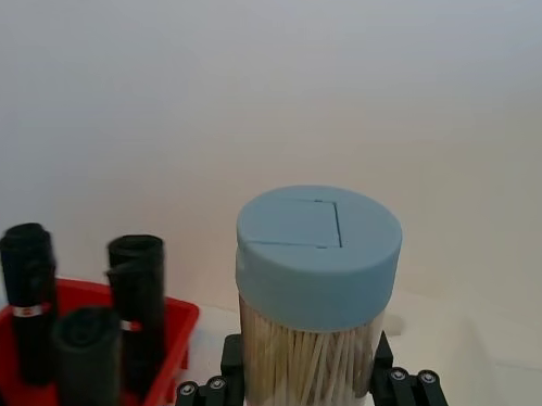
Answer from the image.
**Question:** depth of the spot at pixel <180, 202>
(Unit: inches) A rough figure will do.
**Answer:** The camera is 20 inches from the spot at pixel <180, 202>.

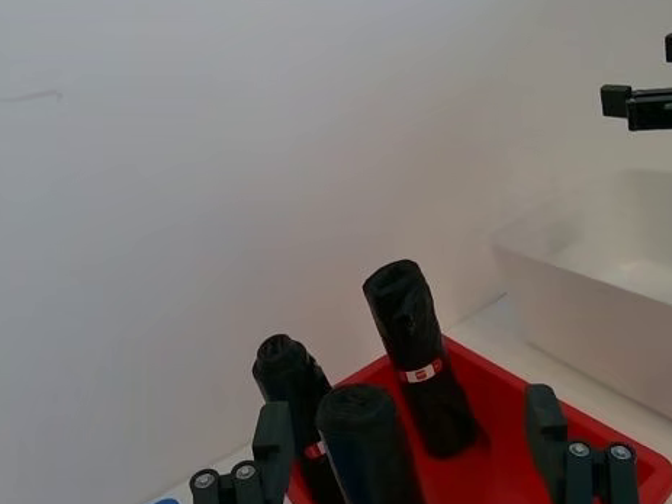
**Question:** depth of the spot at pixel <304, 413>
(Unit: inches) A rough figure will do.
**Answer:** The camera is 14 inches from the spot at pixel <304, 413>.

